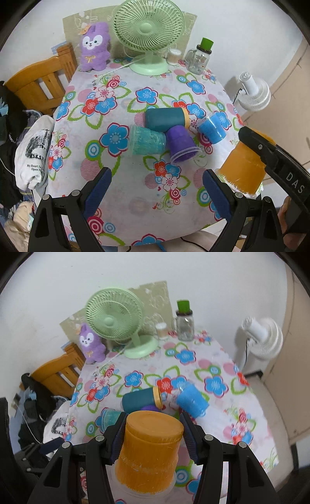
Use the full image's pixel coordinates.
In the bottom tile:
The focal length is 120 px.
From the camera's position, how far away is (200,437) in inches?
2.97

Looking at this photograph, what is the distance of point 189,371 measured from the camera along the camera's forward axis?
402 millimetres

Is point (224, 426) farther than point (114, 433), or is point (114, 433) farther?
point (224, 426)

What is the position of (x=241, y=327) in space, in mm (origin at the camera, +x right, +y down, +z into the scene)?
(603, -394, 589)

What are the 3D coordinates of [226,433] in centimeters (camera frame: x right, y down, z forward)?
(18.6, 12.7, 24.8)

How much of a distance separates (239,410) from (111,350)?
648 mm

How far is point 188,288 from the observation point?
1.383 feet

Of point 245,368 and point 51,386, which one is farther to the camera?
point 245,368

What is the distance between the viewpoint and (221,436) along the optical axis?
0.815ft

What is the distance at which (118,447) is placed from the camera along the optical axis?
79mm

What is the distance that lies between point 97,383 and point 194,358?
41.8cm

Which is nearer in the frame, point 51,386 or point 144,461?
point 144,461

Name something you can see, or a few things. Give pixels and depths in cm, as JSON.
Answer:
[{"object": "orange cup", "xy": [149, 452], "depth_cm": 8.0}]

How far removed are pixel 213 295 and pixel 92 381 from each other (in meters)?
0.759

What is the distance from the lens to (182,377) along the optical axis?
0.393 metres

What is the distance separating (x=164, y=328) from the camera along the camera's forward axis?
0.513 m

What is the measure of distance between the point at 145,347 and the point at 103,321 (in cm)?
23.1

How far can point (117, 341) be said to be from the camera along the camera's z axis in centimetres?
61.5
